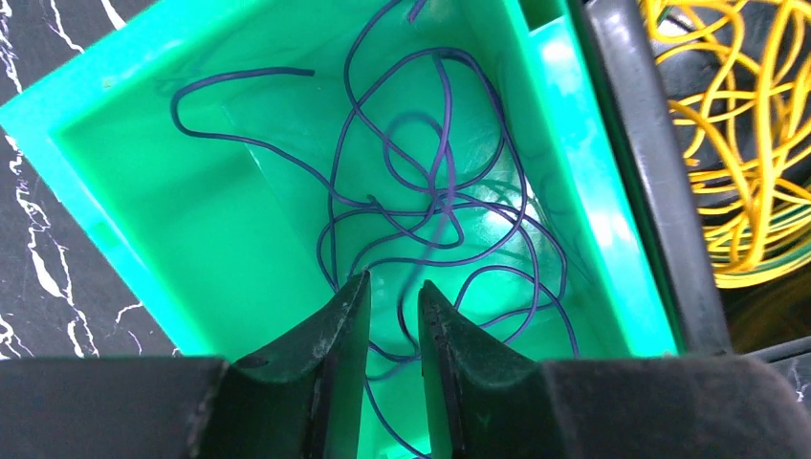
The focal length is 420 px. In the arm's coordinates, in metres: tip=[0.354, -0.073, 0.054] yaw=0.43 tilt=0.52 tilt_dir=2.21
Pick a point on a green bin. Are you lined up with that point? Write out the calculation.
Green bin: at (198, 212)
Spot straight below the gripper: (400, 248)
Error right in the picture ≈ -0.059 m
Error up in the picture ≈ 0.029 m
Picture right, in the arm's axes = (cos(yaw), sin(yaw)) = (cos(0.43), sin(0.43)) = (0.909, 0.417)
Picture up, in the arm's axes = (-sin(yaw), cos(yaw)) = (-0.417, 0.909)
Move = error right * picture right + error up * picture up = -0.059 * (0.909, 0.417) + 0.029 * (-0.417, 0.909) = (-0.066, 0.002) m
Goal = tip + move = (0.354, -0.073) + (-0.066, 0.002) = (0.288, -0.071) m
Distance to move = sqrt((-0.066)^2 + 0.002^2) = 0.066 m
Lined up (within 0.02 m)? 0.066 >= 0.02, so no
